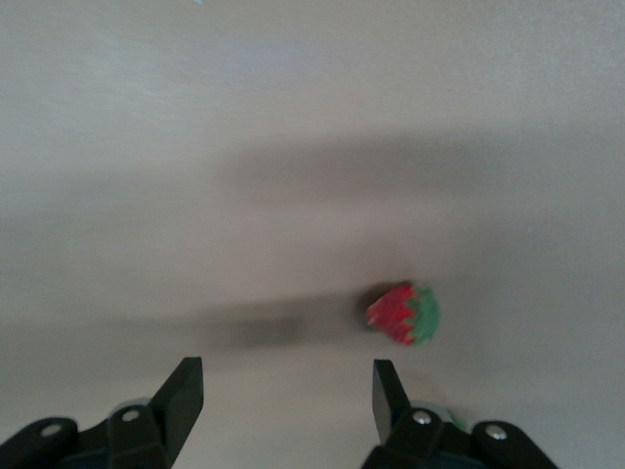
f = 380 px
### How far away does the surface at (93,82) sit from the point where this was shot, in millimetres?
169 millimetres, roughly.

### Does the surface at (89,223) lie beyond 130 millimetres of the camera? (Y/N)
Y

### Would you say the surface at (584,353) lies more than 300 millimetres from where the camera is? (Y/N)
N

